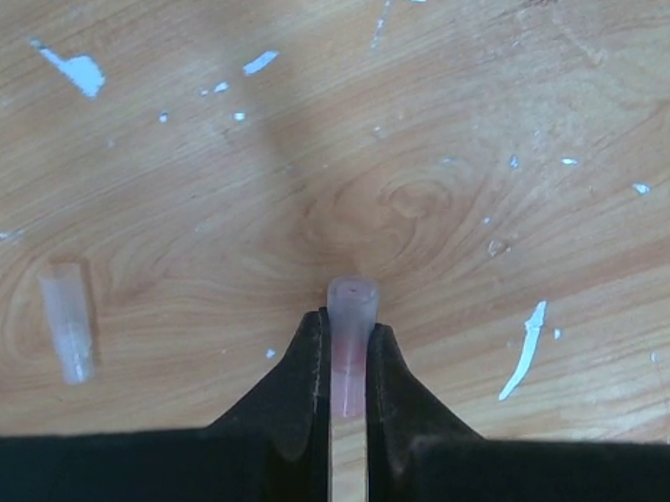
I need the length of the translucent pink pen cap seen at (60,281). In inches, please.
about 1.3in
